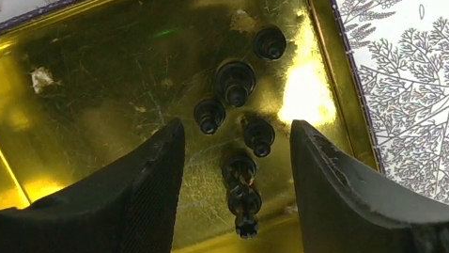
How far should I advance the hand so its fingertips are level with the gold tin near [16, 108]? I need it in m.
around 0.034 m
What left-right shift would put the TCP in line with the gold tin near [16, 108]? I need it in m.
left 0.109 m
